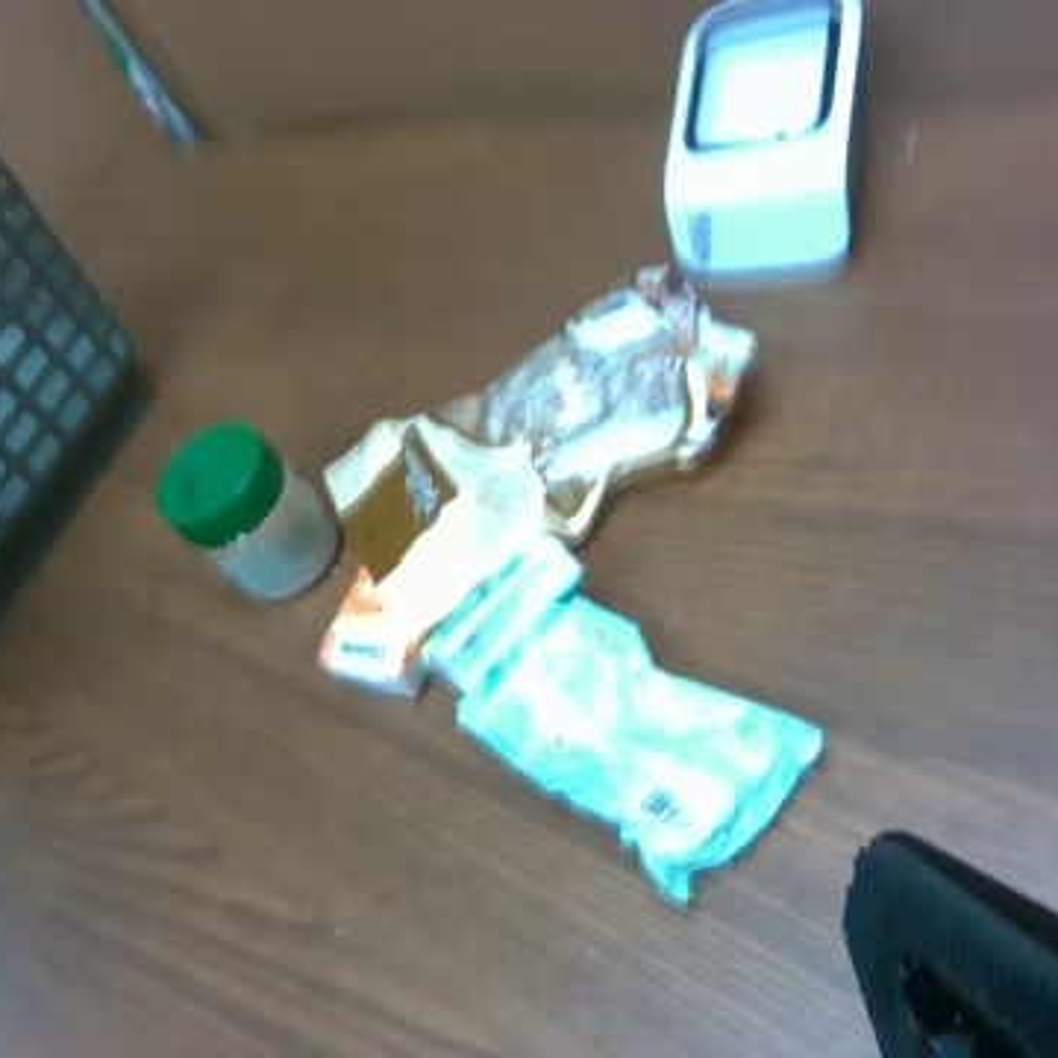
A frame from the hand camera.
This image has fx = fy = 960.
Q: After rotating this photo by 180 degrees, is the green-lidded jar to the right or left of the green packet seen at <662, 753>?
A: right
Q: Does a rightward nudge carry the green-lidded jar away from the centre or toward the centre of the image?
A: toward the centre
